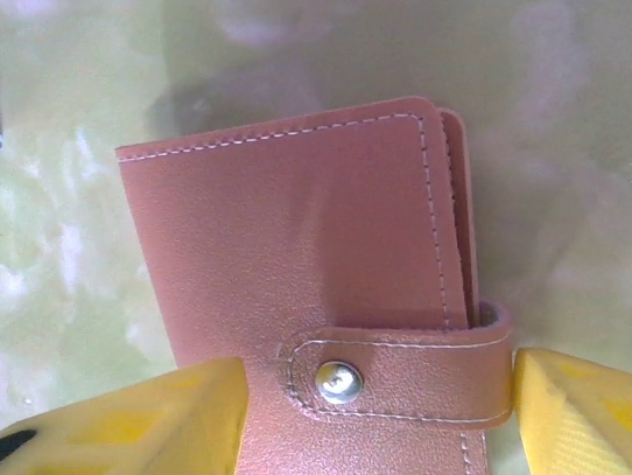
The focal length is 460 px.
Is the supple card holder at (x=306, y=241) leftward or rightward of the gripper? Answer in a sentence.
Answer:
To center on the supple card holder, the arm must translate left.
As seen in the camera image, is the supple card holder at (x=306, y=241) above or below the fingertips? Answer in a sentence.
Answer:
The supple card holder at (x=306, y=241) appears above the fingertips in the camera image.
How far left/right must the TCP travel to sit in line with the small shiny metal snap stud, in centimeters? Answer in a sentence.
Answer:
In the left-right direction, the small shiny metal snap stud is displaced from the claw by 0.8 centimetres left.
